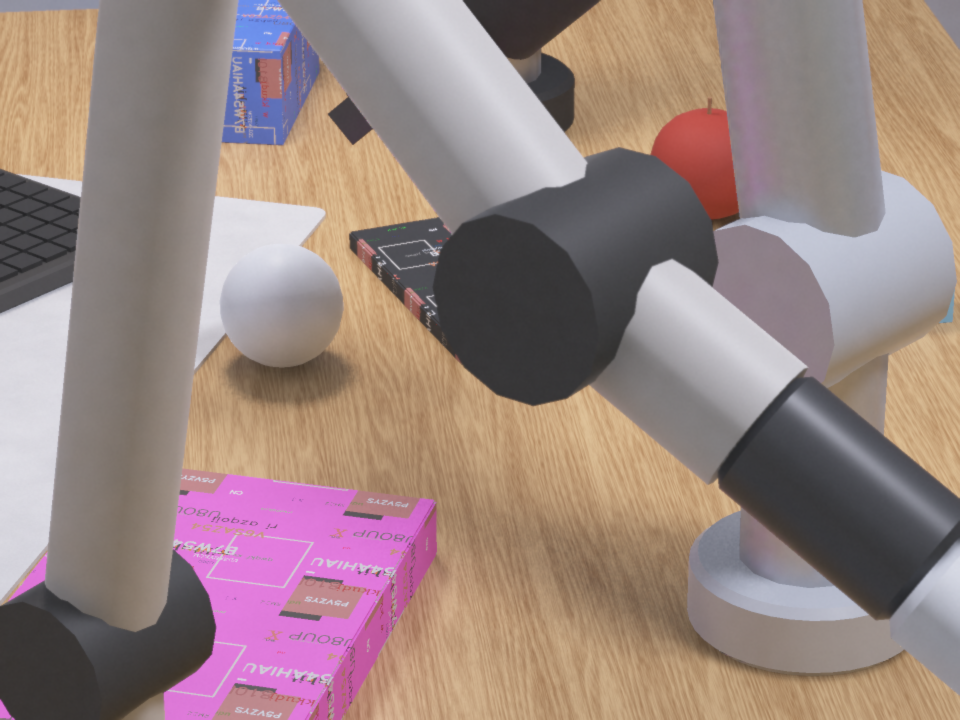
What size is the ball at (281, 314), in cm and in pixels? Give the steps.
Real span ≈ 6.5 cm
Endpoints: (281, 244), (281, 366)
Span in the image = 366 - 244 = 122 px
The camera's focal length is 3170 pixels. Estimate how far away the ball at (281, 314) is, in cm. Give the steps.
Depth = focal length × real span / span in the image = 3170 × 6.5 / 122 = 168.9 cm
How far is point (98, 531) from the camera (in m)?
1.126
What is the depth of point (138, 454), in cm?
111.0
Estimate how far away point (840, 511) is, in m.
0.900
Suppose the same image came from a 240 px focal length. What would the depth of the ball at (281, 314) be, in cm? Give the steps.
Depth = focal length × real span / span in the image = 240 × 6.5 / 122 = 12.8 cm
